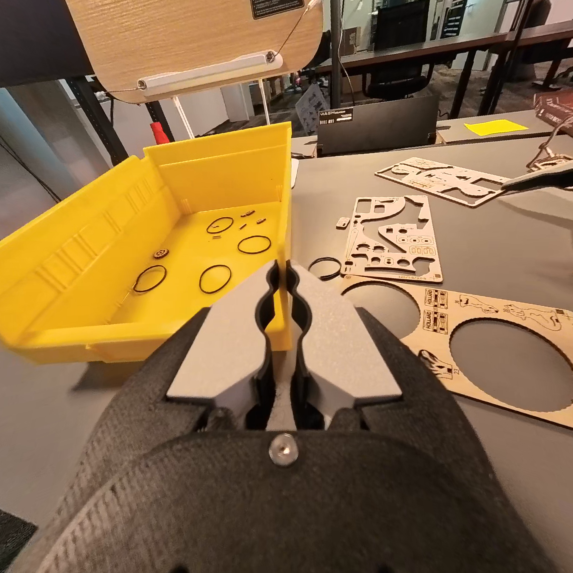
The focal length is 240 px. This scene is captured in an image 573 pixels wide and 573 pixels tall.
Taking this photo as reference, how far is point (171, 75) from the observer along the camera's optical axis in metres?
0.341

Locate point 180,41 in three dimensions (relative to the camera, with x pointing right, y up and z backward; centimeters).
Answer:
(-15.0, 34.5, -33.9)

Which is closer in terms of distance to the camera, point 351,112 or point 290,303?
point 290,303

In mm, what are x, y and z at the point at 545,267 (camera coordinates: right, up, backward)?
(227, 16, -211)

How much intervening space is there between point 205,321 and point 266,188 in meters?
0.312

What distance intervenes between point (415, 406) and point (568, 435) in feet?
0.471

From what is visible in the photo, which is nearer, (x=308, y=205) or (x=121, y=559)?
(x=121, y=559)

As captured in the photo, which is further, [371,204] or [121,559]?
[371,204]

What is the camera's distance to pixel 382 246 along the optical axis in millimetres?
262

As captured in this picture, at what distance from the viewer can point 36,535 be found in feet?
0.458

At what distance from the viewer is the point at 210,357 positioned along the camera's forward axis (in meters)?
0.075

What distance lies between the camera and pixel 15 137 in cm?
177.2

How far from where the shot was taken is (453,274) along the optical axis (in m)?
0.222

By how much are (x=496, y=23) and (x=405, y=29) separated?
367.8 centimetres

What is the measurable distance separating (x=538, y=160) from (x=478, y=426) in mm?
378

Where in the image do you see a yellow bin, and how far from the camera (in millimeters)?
(93, 248), 235 millimeters

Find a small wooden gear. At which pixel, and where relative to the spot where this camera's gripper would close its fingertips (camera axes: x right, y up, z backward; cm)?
[160, 254], offset (-16.2, 2.6, -15.7)

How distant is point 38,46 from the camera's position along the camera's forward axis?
0.870m

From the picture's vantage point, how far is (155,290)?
0.265 metres
